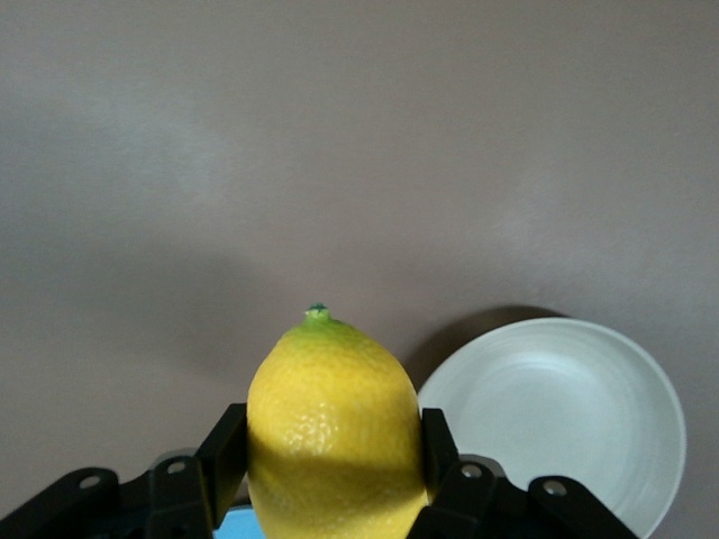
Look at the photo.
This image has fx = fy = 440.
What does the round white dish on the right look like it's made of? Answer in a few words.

Glazed ceramic, by the look of it

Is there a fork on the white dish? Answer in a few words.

No, there isn't.

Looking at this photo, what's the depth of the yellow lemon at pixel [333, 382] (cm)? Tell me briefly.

Somewhere near 13.6 cm.

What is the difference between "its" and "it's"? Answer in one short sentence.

"Its" shows possession, while "it's" is short for "it is" or "it has".

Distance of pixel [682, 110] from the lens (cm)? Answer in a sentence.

It's roughly 29.2 cm from the lens.

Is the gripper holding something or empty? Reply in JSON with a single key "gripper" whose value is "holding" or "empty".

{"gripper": "holding"}

